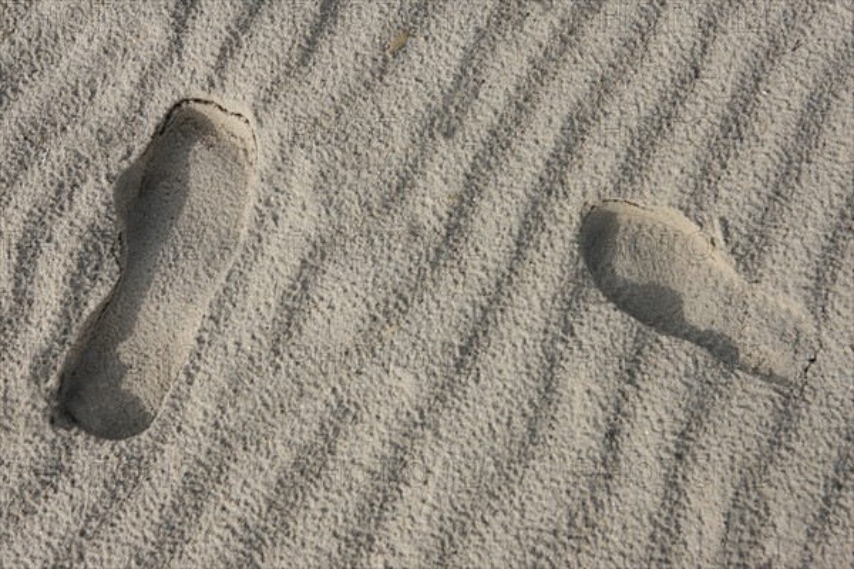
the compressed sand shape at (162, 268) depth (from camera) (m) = 1.015
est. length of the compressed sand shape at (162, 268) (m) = 0.270
